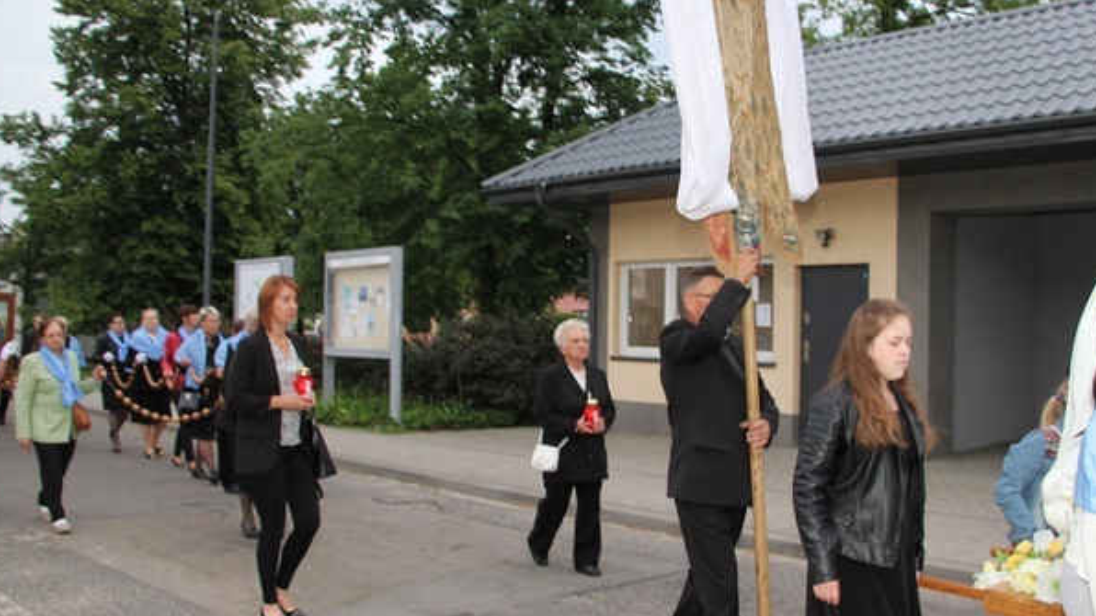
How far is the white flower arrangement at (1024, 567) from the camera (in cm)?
344.3
